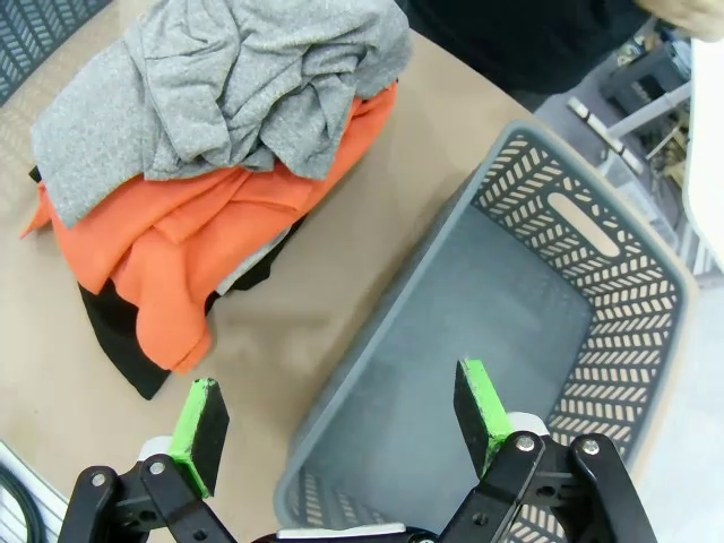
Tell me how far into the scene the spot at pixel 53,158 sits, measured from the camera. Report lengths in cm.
around 20.8 centimetres

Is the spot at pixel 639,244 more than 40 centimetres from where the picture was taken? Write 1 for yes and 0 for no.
0

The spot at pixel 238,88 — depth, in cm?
around 22.0 centimetres

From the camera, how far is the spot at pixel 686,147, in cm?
around 176.7 centimetres

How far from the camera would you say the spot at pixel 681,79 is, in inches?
around 49.1 inches

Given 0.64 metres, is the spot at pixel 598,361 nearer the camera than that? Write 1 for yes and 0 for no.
1

